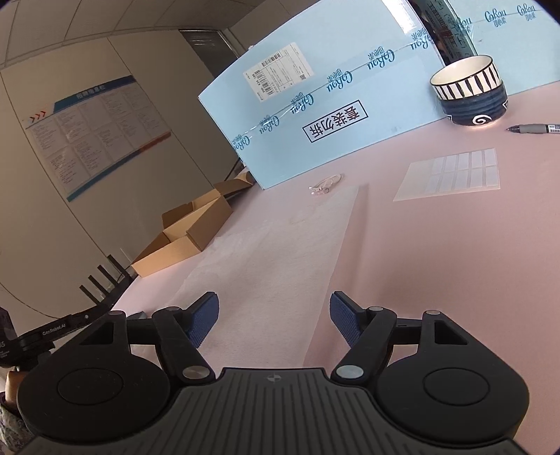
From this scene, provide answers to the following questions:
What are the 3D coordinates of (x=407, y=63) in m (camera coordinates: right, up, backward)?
(0.223, 0.281, -0.318)

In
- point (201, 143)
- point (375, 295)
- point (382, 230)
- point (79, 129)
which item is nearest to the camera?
point (375, 295)

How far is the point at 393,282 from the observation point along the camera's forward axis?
17.3cm

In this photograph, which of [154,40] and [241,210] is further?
[154,40]

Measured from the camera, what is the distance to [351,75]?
376mm

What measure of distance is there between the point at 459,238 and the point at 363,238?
0.10 meters

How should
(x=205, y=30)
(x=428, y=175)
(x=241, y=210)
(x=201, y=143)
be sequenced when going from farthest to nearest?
(x=205, y=30), (x=201, y=143), (x=241, y=210), (x=428, y=175)

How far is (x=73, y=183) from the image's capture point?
1376 millimetres

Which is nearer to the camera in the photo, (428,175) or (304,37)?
(428,175)

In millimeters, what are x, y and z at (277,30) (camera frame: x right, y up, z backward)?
(10, 368, -367)

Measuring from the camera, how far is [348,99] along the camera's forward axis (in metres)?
0.41

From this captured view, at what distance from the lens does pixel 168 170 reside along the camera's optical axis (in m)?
2.05

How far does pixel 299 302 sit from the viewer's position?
0.722ft

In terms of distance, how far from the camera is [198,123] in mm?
2460

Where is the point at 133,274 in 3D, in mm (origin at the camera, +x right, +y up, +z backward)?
(-800, -232, -1354)

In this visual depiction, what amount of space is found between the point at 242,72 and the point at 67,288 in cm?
154.6

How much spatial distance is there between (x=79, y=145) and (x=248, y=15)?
356.8 cm

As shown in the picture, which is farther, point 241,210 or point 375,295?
point 241,210

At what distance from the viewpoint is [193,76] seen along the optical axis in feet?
8.33

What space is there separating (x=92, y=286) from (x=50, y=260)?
0.33m

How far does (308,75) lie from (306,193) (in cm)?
22.0

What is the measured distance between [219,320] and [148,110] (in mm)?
2362

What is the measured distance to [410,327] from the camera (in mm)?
79
